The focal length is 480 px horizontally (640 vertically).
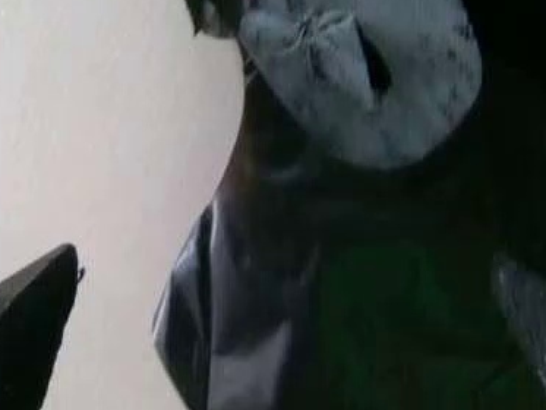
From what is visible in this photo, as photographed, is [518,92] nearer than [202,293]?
Yes

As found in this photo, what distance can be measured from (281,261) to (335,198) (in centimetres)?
2.6

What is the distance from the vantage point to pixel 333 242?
6.24 inches

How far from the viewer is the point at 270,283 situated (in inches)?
6.74

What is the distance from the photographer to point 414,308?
16.1cm

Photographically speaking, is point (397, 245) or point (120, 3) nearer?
point (397, 245)

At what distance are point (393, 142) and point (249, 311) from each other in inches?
2.82

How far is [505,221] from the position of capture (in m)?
0.15

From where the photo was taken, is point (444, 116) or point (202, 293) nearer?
point (444, 116)

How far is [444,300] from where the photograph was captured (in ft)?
0.52

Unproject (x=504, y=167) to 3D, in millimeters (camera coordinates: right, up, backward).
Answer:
(66, 8, -144)

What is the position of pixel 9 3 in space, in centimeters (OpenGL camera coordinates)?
(-13.3, 7.6, -23.3)

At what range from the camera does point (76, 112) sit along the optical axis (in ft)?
0.81

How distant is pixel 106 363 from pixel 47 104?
0.15 metres

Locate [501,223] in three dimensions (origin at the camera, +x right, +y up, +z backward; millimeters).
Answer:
(68, -4, -149)

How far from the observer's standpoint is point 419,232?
153 mm

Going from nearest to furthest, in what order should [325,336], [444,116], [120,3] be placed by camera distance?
1. [444,116]
2. [325,336]
3. [120,3]

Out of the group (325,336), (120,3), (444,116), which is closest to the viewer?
(444,116)

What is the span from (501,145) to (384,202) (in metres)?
0.03

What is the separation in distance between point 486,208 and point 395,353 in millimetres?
47

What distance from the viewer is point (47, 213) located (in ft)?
0.95

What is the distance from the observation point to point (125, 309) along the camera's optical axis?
302 millimetres
